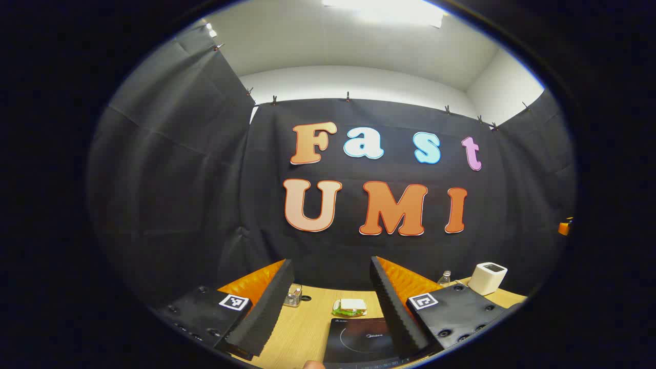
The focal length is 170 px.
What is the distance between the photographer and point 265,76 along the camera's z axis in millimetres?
1635

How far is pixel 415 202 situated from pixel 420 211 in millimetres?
67

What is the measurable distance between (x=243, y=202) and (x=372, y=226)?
2.357 ft

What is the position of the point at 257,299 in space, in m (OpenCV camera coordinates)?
(-0.044, 0.081, 0.073)

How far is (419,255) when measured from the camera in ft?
2.367

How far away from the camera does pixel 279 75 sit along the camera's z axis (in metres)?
1.614

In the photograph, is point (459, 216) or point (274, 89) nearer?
point (459, 216)

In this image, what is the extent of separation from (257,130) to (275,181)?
422 millimetres

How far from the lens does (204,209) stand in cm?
55.9

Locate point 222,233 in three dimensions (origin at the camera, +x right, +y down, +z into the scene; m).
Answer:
(-0.514, 0.262, 0.656)

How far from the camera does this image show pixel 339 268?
2.519 feet

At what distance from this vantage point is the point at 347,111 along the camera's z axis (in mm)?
916

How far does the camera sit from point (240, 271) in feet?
2.280

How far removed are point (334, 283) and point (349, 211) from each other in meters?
0.466

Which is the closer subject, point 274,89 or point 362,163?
point 362,163

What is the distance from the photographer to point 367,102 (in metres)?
0.914

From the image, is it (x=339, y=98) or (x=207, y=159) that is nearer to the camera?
(x=207, y=159)

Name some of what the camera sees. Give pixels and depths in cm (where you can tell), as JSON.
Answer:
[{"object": "black induction cooktop", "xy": [359, 341]}, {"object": "glass jar", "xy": [293, 296]}, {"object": "plate", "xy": [335, 306], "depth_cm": 51.7}]
